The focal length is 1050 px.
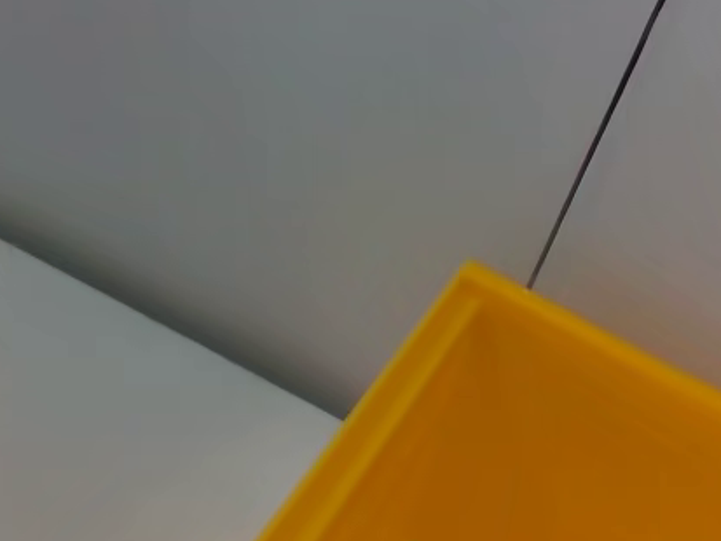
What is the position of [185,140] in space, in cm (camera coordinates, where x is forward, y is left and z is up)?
(39.2, 6.5, 4.8)

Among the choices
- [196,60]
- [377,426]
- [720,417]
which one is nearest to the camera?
[377,426]

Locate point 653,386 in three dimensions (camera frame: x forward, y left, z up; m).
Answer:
(0.291, -0.080, -0.032)

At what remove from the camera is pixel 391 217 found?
36.6 cm

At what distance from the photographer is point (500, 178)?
13.32 inches

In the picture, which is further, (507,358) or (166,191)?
(166,191)

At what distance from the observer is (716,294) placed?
1.039 feet

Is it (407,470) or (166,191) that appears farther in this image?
(166,191)

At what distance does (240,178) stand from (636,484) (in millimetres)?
176

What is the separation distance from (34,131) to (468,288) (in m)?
0.21

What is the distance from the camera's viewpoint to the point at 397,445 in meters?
0.27

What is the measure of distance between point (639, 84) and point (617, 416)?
0.09m

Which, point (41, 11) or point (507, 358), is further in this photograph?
point (41, 11)

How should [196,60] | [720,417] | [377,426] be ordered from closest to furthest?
[377,426] → [720,417] → [196,60]

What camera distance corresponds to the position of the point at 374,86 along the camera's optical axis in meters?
0.34

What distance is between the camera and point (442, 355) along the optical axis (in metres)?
0.28

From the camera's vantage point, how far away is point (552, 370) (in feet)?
0.99

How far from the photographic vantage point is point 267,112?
369 mm

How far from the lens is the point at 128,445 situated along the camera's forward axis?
1.264 ft

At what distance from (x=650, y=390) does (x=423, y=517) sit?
3.98 inches

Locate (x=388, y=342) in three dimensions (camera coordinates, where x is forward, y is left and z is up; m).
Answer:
(0.396, -0.010, -0.027)

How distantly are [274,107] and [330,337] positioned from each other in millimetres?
95

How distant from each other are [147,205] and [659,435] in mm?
217
